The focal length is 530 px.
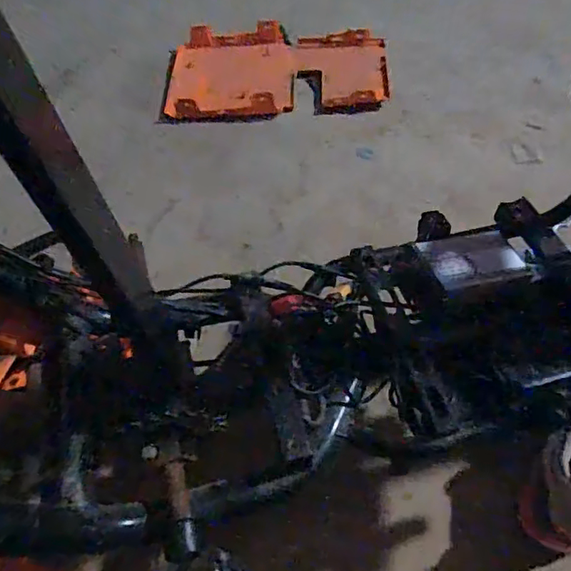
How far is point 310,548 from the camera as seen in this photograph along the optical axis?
58.6 cm

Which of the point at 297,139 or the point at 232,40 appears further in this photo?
the point at 232,40

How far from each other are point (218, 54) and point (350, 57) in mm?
257

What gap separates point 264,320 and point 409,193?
1.548 ft

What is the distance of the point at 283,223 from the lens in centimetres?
85.4

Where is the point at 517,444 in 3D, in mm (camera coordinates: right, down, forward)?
(267, 183, 611)

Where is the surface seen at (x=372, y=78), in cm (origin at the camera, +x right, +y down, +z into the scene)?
(16.2, -38.2, 98.0)

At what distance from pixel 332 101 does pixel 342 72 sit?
0.241 feet

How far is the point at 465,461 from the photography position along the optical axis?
62.0 cm

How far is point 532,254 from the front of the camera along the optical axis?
53.2cm

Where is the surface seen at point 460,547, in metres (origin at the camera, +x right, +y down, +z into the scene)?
(0.194, 0.292, 0.590)

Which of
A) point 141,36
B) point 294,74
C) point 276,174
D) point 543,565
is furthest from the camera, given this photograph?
point 141,36

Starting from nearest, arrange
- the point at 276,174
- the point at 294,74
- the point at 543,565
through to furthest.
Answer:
1. the point at 543,565
2. the point at 276,174
3. the point at 294,74

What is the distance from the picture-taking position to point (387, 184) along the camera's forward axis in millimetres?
880

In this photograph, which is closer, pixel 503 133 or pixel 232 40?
pixel 503 133

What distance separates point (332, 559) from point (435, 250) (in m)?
0.35

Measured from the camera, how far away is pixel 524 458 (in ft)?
1.98

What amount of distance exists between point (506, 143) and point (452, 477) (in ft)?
1.93

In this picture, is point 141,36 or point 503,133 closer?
point 503,133

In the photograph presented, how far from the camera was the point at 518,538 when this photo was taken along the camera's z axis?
581 millimetres

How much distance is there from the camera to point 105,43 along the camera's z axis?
1135 mm

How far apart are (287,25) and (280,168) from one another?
0.46 m

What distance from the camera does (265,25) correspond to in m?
1.09
